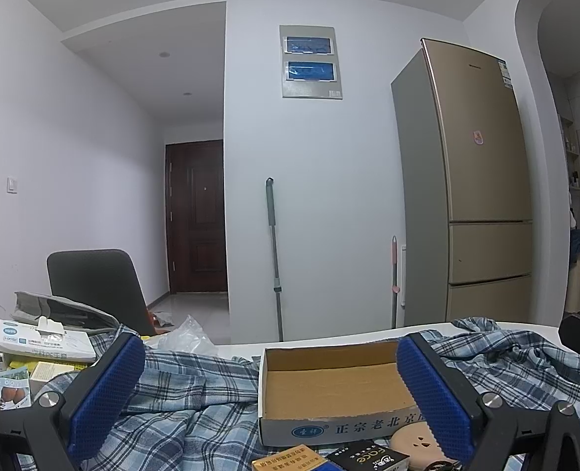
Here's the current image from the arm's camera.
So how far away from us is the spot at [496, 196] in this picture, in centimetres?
Maybe 109.0 cm.
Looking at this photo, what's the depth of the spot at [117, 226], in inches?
It's about 105.3 in away.
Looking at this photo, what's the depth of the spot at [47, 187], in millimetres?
1559 mm or so.
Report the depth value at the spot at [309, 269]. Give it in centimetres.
Roughly 155.7 cm from the viewpoint.
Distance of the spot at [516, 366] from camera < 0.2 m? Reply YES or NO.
NO
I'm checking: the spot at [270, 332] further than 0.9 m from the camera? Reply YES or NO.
YES
